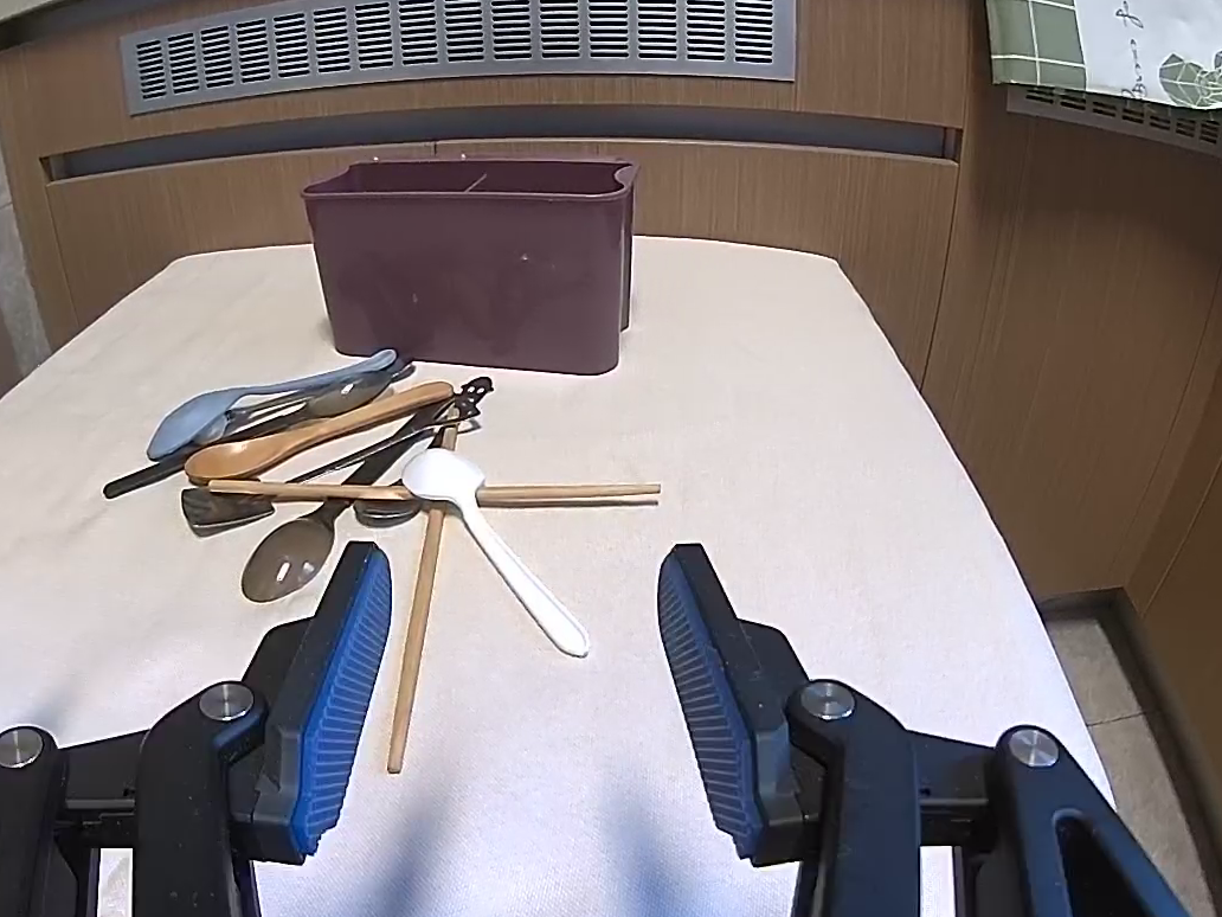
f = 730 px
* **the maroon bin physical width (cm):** 18.2
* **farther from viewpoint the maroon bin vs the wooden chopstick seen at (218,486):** maroon bin
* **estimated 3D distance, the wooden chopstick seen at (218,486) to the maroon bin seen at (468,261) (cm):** 17.6
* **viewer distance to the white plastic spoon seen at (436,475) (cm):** 31.3
